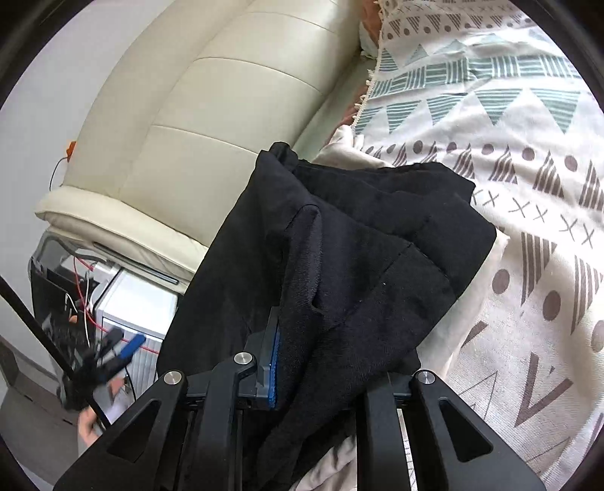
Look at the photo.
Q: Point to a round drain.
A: No round drain visible
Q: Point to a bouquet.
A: No bouquet visible
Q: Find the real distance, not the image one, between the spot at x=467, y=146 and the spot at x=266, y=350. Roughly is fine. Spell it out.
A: Twenty-eight centimetres
